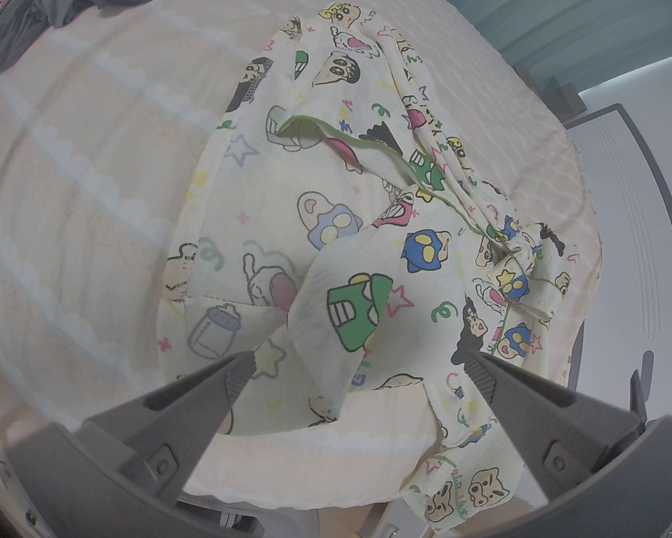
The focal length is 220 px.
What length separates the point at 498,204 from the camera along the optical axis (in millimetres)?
189

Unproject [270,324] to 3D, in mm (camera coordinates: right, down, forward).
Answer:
(-38, 32, 126)

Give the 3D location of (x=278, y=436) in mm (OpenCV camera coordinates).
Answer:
(-39, 109, 125)

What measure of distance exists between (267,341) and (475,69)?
663mm

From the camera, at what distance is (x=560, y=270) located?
0.652 feet

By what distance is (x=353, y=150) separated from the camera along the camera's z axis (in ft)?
0.475

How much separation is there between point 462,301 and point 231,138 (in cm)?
20.9

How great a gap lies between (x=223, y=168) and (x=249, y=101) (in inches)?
2.33

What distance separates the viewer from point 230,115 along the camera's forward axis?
0.417 feet

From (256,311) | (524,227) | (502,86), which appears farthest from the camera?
(502,86)

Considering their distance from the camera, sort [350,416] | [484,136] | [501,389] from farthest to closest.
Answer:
[484,136] > [350,416] > [501,389]

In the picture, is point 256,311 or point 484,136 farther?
point 484,136

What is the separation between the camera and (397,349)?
0.142m

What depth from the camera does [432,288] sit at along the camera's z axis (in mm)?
153

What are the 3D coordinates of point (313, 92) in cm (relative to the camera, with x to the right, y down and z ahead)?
(-1.8, -12.1, 12.6)

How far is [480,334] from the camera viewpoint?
16.3cm

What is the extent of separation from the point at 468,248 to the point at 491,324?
81mm

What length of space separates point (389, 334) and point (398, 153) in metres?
0.133

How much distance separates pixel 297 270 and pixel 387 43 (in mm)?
243

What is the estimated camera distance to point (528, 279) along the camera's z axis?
0.226m

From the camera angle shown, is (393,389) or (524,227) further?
(524,227)

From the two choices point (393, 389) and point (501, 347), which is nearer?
point (393, 389)

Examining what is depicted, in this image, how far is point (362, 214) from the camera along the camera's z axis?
0.521 ft
